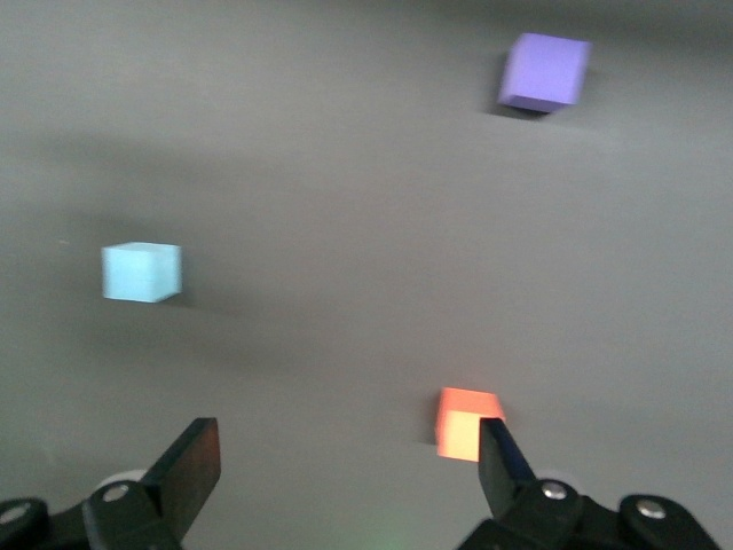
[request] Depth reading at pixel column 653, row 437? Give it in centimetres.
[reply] Around 57.1 cm.
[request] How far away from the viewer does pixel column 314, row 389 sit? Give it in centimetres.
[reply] Around 59.7 cm.
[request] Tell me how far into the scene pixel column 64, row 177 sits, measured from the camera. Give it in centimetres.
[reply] Around 56.9 cm.
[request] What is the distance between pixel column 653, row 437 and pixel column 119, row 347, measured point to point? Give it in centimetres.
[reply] Around 72.5 cm.
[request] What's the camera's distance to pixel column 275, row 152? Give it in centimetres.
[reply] Around 54.0 cm.
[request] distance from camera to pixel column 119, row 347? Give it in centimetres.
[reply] Around 61.0 cm.
